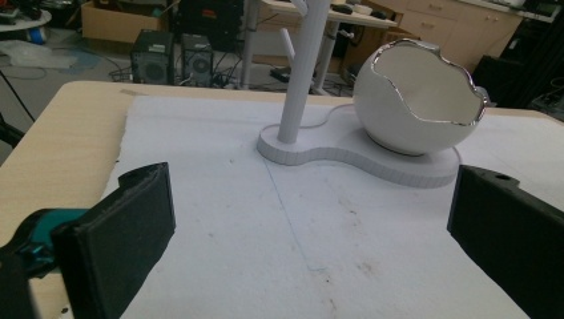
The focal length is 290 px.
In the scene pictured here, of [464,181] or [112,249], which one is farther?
[464,181]

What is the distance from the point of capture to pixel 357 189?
0.281 meters

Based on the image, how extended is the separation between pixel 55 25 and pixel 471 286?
3.206 metres

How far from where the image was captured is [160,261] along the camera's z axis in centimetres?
18.2

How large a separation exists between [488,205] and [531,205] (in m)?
0.012

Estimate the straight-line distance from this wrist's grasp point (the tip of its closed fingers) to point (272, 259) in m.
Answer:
0.106

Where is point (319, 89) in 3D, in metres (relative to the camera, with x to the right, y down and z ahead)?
(0.278, -0.514, 2.125)

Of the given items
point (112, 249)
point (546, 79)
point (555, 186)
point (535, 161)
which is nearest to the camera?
point (112, 249)

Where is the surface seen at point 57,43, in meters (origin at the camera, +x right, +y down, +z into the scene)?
(-1.670, -0.868, 2.132)

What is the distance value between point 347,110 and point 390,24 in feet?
4.609

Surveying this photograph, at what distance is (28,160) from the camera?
25.8cm

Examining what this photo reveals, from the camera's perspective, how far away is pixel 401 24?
2564 millimetres

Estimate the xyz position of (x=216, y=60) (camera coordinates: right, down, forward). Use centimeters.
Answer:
(-54.9, -82.4, 239.7)

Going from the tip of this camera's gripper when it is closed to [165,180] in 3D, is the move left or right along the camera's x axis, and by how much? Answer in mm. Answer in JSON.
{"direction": "left", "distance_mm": 43}

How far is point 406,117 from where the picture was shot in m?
0.276

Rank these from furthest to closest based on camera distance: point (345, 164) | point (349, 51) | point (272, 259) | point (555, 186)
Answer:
1. point (349, 51)
2. point (555, 186)
3. point (345, 164)
4. point (272, 259)

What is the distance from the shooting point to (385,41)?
6.838ft

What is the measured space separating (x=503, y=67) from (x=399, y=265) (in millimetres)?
3302

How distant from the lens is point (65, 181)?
0.804ft

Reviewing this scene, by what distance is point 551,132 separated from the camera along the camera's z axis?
53.8cm

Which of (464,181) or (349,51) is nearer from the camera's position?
(464,181)

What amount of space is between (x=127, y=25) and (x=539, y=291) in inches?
97.87

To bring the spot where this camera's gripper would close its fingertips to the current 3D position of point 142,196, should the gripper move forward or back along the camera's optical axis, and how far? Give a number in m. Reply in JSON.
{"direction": "back", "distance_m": 0.045}

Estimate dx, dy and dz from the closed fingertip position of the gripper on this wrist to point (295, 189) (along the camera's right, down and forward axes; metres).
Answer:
(0.003, 0.020, 0.151)

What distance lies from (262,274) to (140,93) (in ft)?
1.049

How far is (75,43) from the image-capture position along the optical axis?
7.193 ft

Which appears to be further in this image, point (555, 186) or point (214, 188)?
point (555, 186)
